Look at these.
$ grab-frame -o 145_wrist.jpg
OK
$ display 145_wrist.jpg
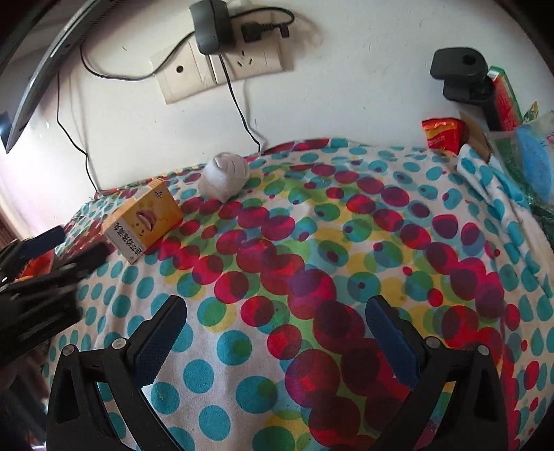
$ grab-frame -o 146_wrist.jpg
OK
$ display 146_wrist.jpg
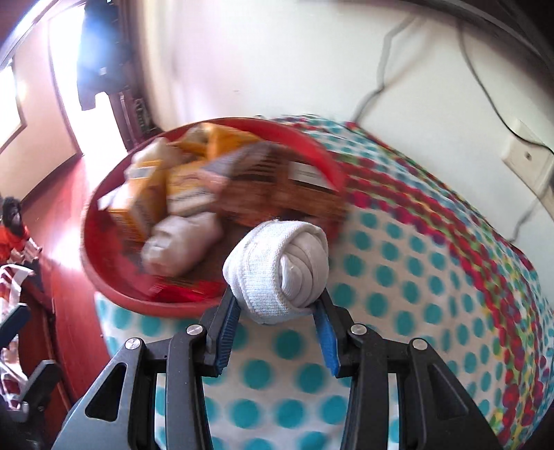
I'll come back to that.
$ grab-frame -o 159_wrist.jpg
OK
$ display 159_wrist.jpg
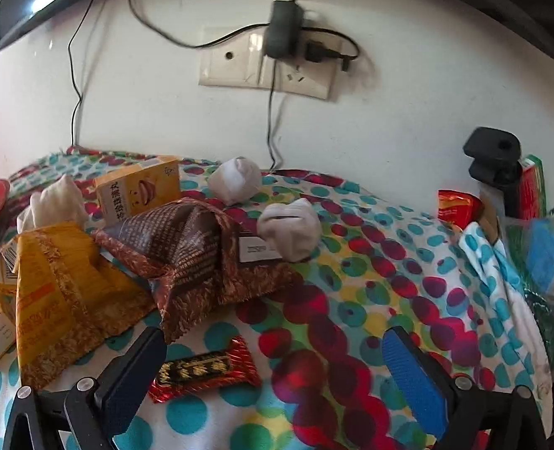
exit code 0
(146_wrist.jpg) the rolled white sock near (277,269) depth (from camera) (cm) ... 8.7
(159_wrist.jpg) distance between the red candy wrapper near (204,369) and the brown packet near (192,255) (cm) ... 5.9
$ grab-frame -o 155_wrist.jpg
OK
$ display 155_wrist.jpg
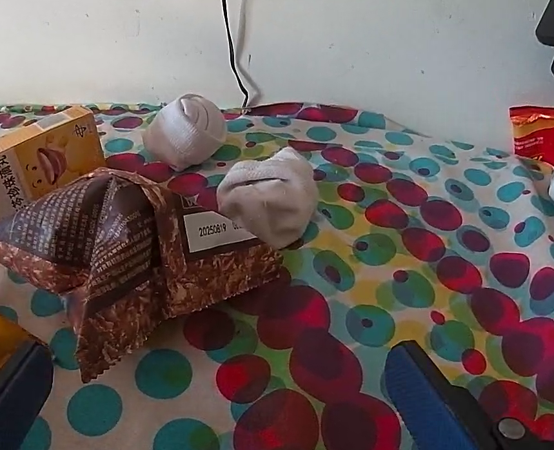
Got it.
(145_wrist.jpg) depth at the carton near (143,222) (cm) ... 19.2
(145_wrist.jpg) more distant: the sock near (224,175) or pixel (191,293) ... sock near (224,175)
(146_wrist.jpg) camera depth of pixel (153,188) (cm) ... 20.1
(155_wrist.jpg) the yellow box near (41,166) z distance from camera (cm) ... 21.7
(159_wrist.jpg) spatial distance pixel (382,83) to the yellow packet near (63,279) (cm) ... 35.6
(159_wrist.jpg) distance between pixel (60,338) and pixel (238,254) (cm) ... 12.2
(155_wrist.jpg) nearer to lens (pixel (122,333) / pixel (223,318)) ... pixel (122,333)
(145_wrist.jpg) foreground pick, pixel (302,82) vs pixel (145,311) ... pixel (145,311)
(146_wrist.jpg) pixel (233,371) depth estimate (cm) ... 13.4
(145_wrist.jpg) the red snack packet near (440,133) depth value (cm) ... 21.1
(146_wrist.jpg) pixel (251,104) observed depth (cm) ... 58.7
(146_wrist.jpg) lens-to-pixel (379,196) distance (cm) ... 26.0
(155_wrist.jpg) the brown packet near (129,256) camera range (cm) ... 12.8
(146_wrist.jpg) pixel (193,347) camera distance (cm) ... 6.7
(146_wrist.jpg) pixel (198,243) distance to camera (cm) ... 17.6
